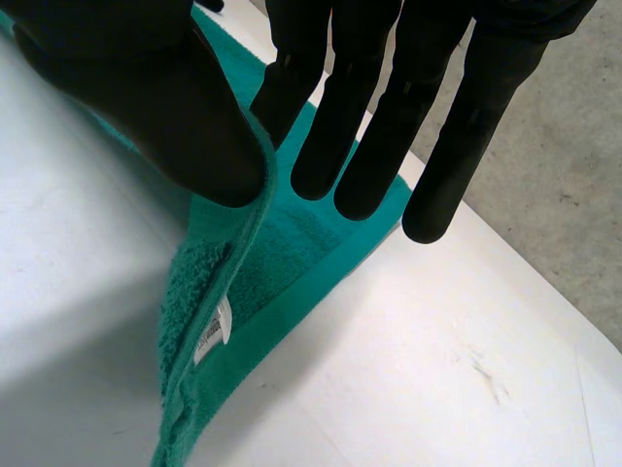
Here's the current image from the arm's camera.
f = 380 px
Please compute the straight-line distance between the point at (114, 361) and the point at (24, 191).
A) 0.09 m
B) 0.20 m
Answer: A
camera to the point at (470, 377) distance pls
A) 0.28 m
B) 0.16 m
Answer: A
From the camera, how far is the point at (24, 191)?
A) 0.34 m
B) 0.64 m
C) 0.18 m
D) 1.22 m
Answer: C
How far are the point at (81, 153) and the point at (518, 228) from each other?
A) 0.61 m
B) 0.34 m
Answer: A
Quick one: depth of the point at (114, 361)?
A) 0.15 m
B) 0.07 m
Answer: A
